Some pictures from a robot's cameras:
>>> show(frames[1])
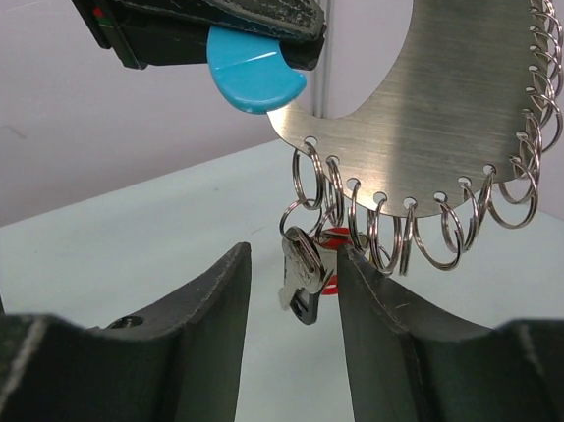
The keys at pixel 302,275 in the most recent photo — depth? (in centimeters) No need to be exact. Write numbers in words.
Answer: Fifteen centimetres
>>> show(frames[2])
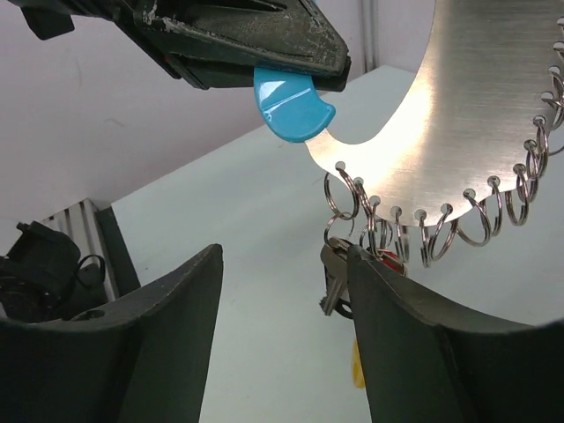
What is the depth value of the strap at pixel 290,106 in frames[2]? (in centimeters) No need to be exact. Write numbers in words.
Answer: Fourteen centimetres
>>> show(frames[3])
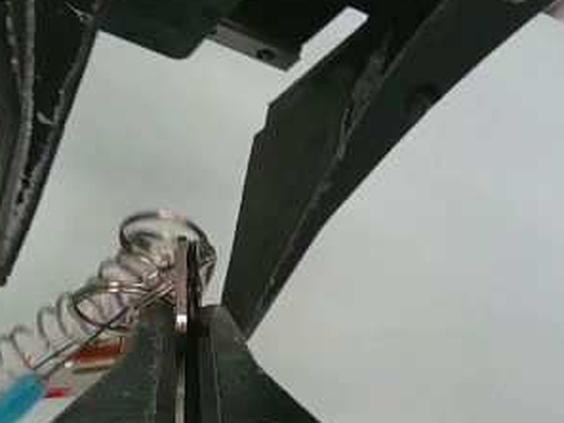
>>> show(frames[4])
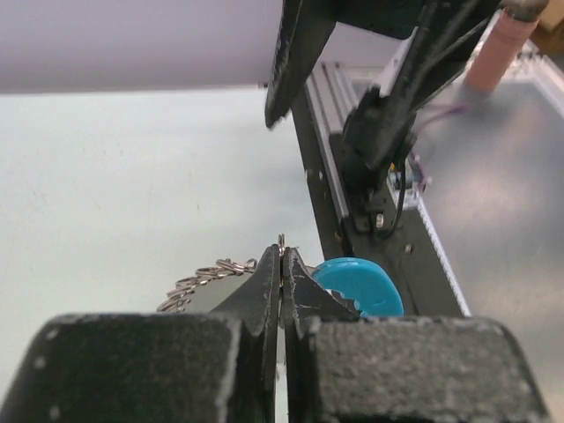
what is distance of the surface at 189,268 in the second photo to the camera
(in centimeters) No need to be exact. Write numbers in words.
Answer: Eleven centimetres
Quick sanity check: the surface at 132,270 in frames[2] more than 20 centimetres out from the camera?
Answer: Yes
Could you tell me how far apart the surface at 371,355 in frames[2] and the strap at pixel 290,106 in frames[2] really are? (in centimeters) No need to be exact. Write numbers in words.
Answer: Ten centimetres
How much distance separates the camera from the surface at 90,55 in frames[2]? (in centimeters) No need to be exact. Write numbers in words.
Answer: Fifty-seven centimetres
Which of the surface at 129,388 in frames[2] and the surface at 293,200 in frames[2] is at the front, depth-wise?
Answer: The surface at 129,388 in frames[2]
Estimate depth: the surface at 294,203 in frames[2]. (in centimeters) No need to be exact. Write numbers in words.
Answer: Fifty-four centimetres
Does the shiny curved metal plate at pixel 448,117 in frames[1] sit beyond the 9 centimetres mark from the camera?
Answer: Yes
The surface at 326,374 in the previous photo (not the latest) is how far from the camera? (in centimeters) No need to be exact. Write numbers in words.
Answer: Fifty-two centimetres
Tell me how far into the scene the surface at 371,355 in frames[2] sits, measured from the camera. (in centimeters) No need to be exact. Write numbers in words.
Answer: Ten centimetres
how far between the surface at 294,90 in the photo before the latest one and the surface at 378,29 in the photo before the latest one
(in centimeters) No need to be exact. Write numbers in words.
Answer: Three centimetres
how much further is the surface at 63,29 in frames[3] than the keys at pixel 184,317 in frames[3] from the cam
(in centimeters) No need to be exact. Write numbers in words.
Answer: Two centimetres
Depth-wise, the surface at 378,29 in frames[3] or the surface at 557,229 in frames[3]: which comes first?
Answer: The surface at 378,29 in frames[3]
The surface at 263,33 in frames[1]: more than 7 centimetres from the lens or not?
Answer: Yes
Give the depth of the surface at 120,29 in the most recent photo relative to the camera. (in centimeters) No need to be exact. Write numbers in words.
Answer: Sixty centimetres
